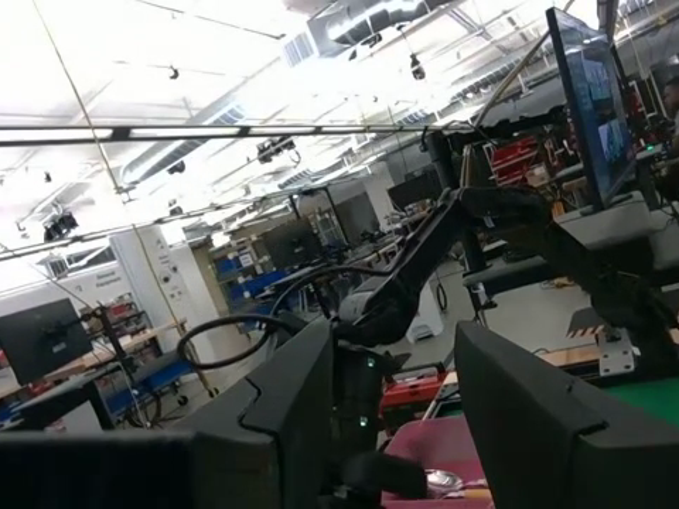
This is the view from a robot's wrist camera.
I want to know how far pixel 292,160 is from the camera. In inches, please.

Along the camera's viewing axis, pixel 292,160 is 221.0 in out.

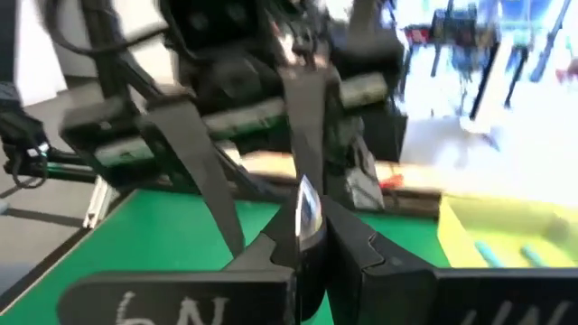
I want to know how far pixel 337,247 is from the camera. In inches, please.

Along the camera's viewing axis, pixel 337,247 is 3.0 in out.

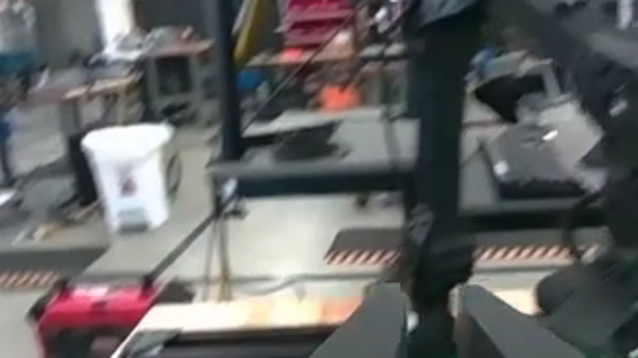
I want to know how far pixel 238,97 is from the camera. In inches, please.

Along the camera's viewing axis, pixel 238,97 is 45.5 in out.

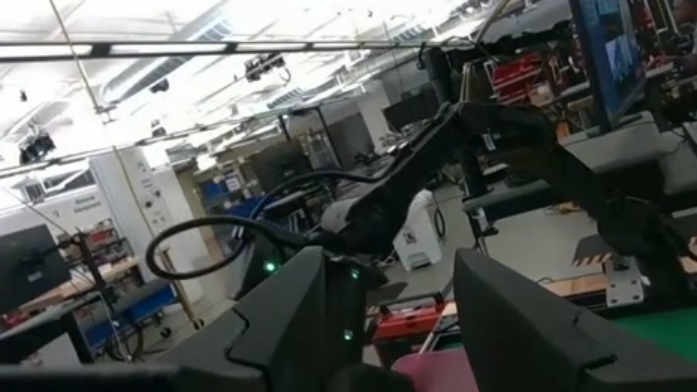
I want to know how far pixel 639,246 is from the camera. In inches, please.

Along the camera's viewing axis, pixel 639,246 is 26.4 in out.

